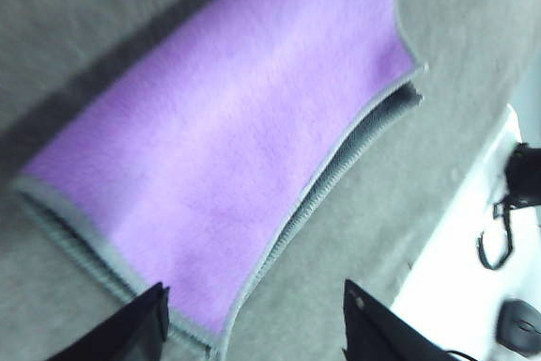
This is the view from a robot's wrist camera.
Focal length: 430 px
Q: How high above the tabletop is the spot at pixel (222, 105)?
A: It's 0.017 metres up.
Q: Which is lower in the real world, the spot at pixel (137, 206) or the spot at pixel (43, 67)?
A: It's the spot at pixel (43, 67).
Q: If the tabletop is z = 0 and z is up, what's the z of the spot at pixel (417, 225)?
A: Its height is 0.000 metres.
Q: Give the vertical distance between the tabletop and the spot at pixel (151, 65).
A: Its height is 0.016 metres.
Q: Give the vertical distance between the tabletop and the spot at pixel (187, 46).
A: It's 0.019 metres up.
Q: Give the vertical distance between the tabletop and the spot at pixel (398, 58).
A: Its height is 0.018 metres.
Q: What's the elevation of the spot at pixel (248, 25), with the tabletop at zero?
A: It's 0.021 metres up.
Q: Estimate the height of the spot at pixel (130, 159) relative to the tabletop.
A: It's 0.024 metres up.
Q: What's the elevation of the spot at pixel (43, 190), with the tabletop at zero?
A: It's 0.026 metres up.
